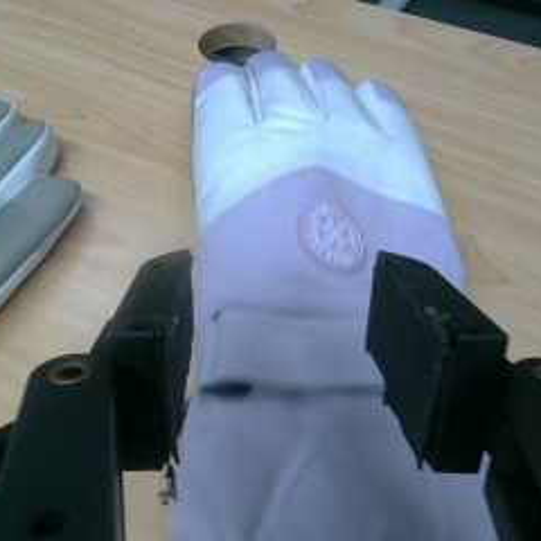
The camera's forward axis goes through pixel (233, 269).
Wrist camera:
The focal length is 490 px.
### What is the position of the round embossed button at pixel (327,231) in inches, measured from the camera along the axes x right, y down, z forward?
[1.4, -0.6, 7.2]

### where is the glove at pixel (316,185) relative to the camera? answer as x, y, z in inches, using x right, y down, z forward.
[1.3, -1.3, 7.6]

